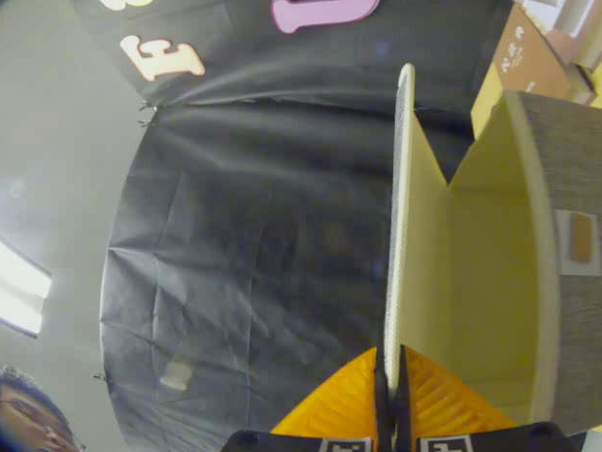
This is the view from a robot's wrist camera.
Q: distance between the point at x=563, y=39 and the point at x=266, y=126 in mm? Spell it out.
Nine hundred ninety-five millimetres
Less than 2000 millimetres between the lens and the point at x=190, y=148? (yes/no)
Yes
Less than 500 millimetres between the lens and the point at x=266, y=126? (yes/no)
No
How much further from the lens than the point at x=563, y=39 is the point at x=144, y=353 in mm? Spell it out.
Eight hundred six millimetres
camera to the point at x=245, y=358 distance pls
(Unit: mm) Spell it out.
Eight hundred ninety-eight millimetres
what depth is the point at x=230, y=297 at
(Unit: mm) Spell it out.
Nine hundred sixty-nine millimetres
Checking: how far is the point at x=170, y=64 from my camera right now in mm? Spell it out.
One thousand fifty-six millimetres
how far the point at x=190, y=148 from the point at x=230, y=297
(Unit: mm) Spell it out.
Seven hundred eight millimetres
